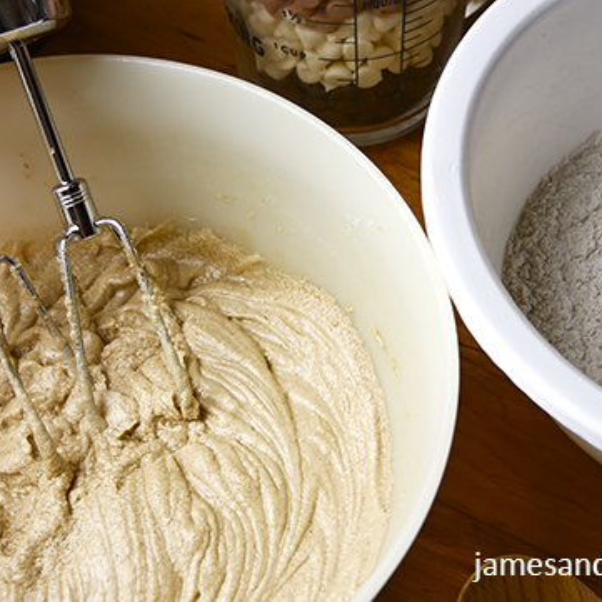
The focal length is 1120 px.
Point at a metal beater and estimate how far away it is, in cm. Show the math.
Position in the image: (90, 227)
Opposite edges: (10, 47), (187, 417)
Apparent size = sqrt((187 - 10)^2 + (417 - 47)^2) = 410 px
Actual size: about 14.5 cm
Distance from the camera = focal length * actual size / apparent size = 1120 * 14.5 / 410 = 39.6 cm
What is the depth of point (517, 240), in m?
0.387
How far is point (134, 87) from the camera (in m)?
0.417
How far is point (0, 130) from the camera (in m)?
0.424
